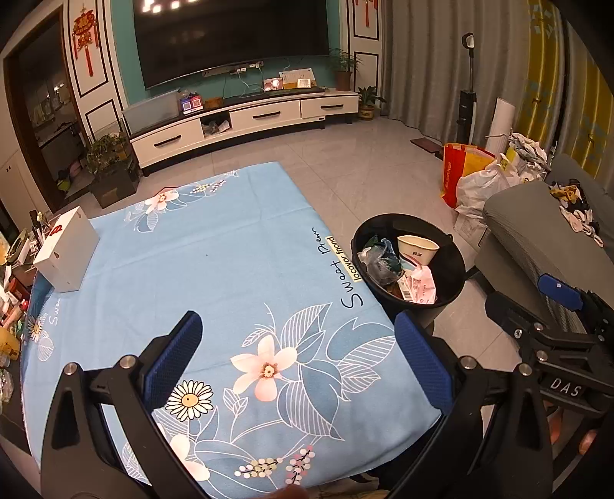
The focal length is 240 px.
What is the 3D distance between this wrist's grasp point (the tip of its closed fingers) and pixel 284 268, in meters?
0.255

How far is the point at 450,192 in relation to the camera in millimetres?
1097

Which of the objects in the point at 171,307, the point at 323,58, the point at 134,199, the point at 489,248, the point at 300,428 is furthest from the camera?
the point at 323,58

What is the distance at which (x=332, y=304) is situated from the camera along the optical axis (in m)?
0.334

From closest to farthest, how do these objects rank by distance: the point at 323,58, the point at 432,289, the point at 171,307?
the point at 171,307, the point at 432,289, the point at 323,58

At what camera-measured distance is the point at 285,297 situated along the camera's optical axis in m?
0.348

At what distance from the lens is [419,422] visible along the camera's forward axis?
20.3 centimetres

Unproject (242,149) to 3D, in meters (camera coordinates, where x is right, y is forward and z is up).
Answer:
(-0.439, 1.740, 0.774)

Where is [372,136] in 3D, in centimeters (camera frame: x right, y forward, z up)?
(65.1, 184.2, 96.6)

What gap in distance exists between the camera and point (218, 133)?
1.687 metres

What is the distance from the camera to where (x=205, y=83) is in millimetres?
1547

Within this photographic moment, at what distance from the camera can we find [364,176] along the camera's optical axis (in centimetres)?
136.0

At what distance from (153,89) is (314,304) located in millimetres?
2151

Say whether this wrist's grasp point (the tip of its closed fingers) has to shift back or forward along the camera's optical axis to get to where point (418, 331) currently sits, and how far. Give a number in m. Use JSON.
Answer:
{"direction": "back", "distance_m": 0.043}

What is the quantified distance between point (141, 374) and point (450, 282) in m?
0.466

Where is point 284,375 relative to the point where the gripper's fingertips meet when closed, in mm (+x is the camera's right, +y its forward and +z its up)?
(-16, 136, -127)

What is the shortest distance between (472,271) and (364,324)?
2.491 feet

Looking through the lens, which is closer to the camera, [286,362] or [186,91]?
[286,362]

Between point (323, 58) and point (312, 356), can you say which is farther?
point (323, 58)

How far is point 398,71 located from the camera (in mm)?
1819

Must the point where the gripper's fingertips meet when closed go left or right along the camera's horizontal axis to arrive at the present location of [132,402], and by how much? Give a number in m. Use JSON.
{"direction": "left", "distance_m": 0.049}

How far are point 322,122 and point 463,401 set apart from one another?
2.245 meters

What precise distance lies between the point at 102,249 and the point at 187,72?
1.760 metres

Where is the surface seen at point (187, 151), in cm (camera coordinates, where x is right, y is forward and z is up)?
(-88.7, 164.3, 77.2)

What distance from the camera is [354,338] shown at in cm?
29.5

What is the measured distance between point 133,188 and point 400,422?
1.972 metres

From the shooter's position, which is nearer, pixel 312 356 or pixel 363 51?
pixel 312 356
